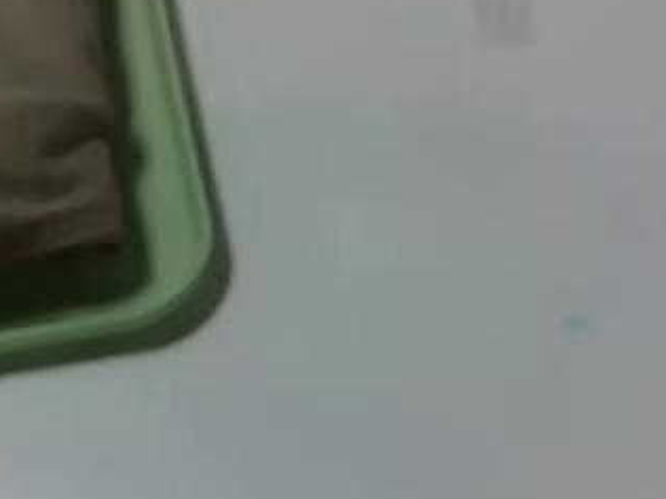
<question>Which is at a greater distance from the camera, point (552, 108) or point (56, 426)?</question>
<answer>Point (552, 108) is the more distant one.</answer>
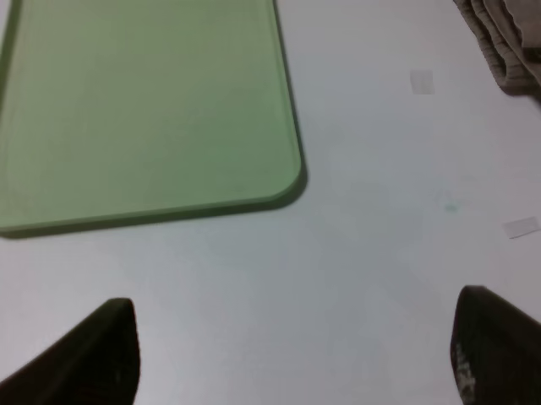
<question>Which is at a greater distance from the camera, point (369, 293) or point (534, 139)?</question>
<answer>Point (534, 139) is the more distant one.</answer>
